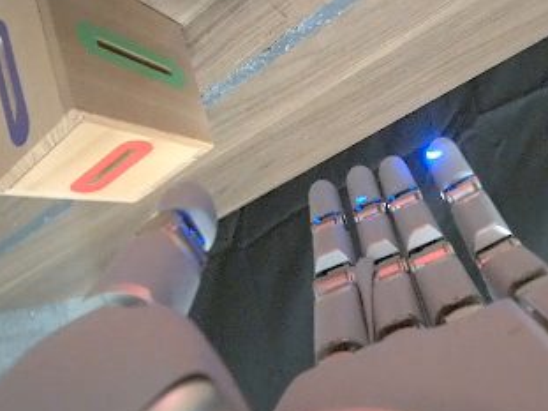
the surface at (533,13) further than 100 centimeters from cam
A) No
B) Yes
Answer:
A
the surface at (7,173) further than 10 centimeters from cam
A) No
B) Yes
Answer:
B
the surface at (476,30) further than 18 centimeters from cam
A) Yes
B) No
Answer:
A
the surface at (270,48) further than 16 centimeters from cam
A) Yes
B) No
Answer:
A
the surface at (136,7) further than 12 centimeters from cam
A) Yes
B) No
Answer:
A
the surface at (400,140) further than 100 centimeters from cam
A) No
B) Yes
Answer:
A
